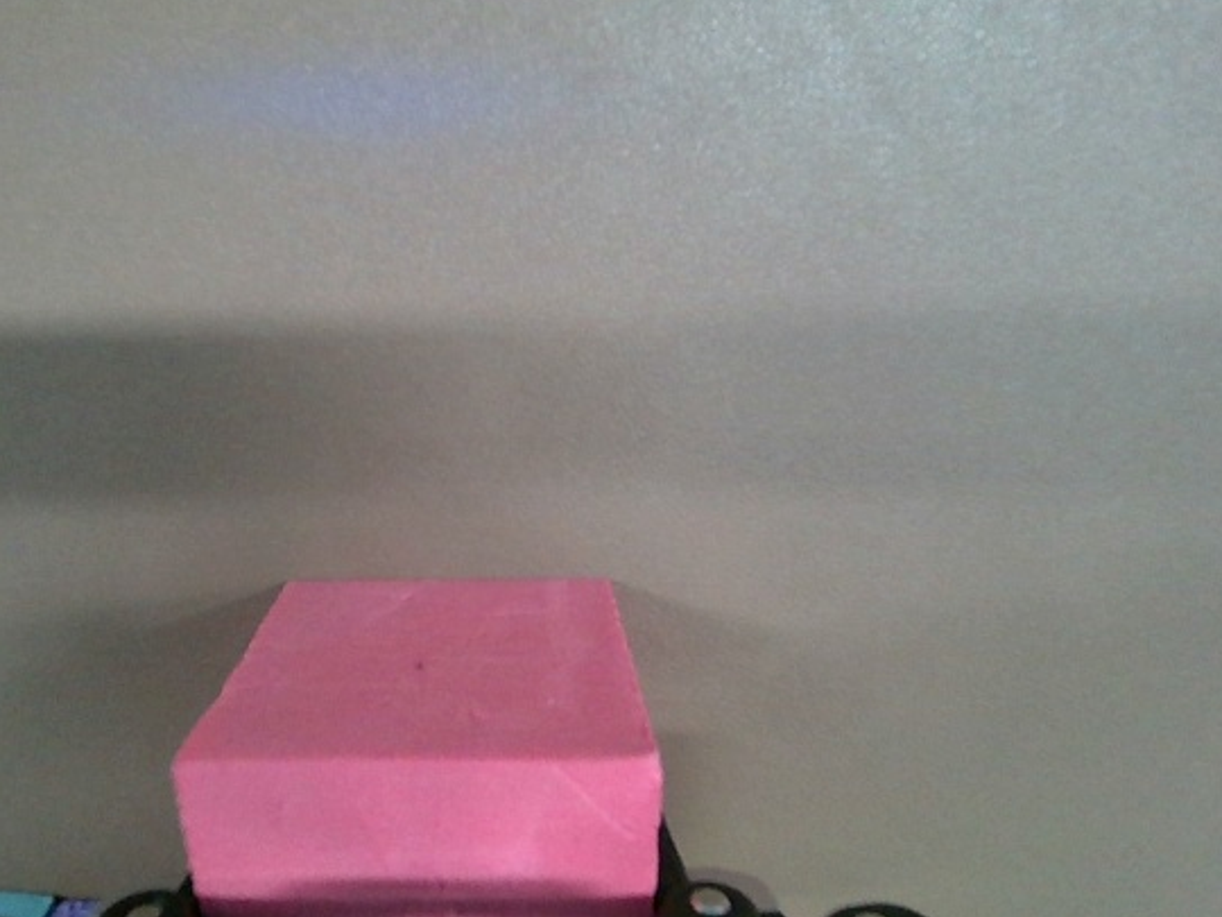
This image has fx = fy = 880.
I need the width of the red-pink block. Give it in centimeters.

5.8 cm

